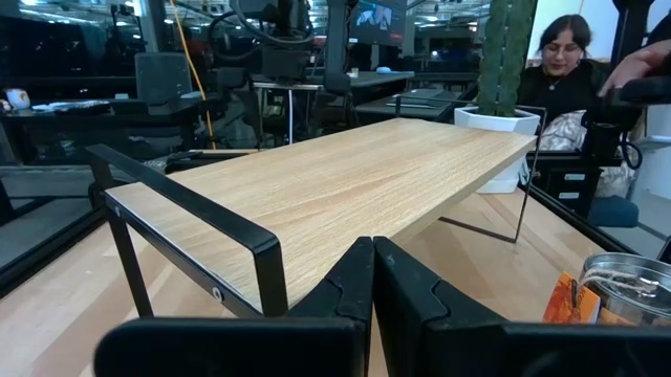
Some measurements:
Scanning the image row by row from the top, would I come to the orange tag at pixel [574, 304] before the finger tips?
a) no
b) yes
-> a
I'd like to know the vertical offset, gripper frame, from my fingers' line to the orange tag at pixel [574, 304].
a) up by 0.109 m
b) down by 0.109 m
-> b
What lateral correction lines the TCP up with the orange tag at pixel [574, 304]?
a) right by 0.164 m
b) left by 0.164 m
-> a
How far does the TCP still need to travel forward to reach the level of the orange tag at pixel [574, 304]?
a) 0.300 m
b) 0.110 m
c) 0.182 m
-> b
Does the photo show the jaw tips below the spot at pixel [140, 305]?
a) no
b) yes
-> a
